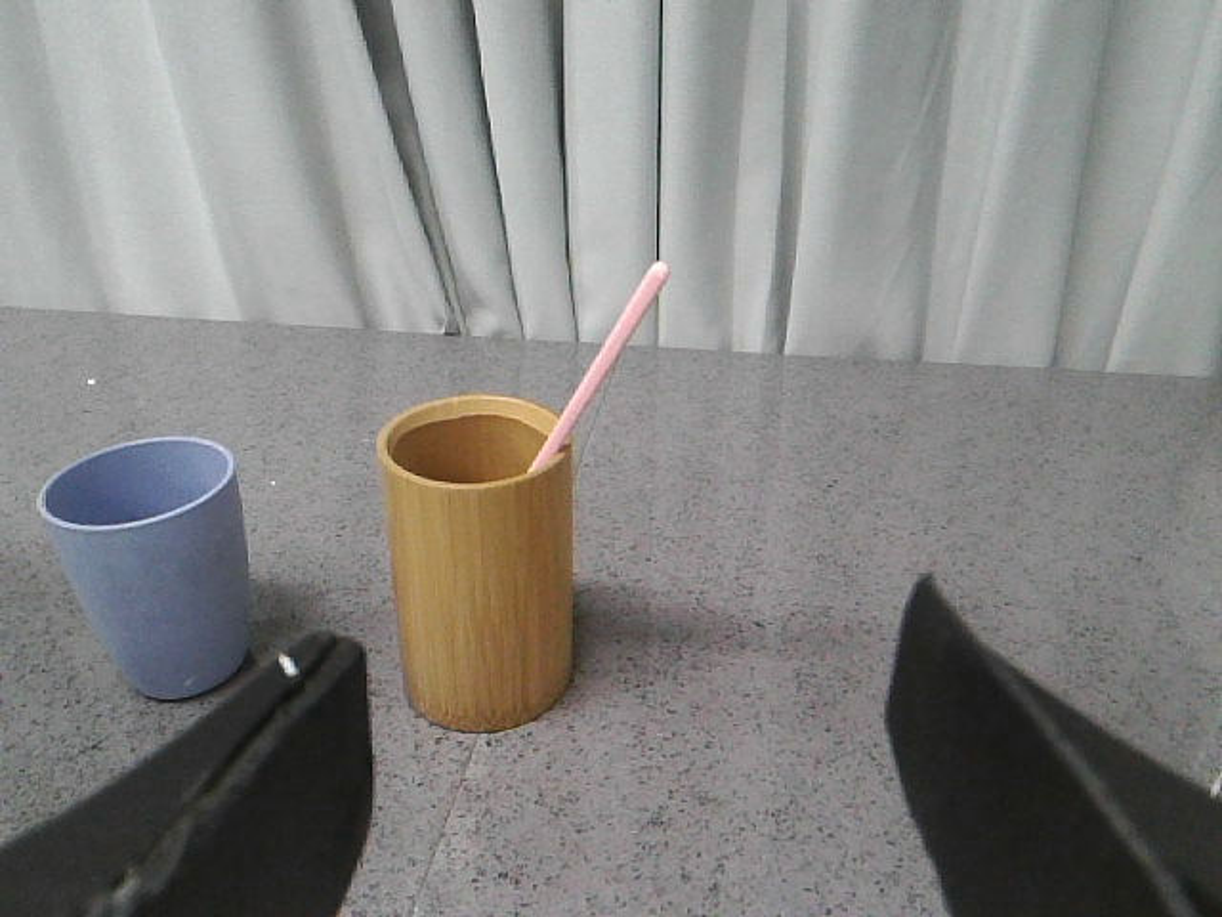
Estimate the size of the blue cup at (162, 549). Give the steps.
Real size ~ 12.0 cm
Edge pixels: (120, 445), (216, 684)
Size in the image = sqrt((216 - 120)**2 + (684 - 445)**2) = 258 px
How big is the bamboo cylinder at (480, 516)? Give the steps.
Real size ~ 15.2 cm
Edge pixels: (466, 395), (507, 729)
Size in the image = sqrt((507 - 466)**2 + (729 - 395)**2) = 337 px
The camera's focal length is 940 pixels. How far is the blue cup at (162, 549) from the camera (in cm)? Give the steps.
Depth = focal length * real size / size in the image = 940 * 12.0 / 258 = 43.7 cm
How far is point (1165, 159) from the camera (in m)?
0.693
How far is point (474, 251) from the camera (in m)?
0.797
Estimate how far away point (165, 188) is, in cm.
82.9
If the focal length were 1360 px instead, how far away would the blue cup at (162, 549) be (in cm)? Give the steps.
Depth = focal length * real size / size in the image = 1360 * 12.0 / 258 = 63.3 cm
